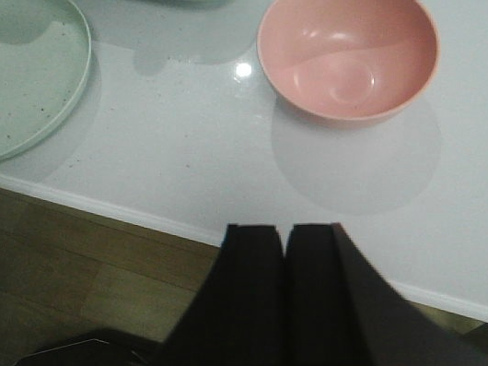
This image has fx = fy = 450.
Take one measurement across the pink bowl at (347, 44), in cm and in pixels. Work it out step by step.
Actual size ≈ 13.1 cm
Edges: (258, 44), (437, 48)
Apparent size = √((437 - 258)² + (48 - 44)²) = 179 px
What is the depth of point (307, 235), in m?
0.11
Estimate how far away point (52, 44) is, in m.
0.41
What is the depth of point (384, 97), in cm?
35.9
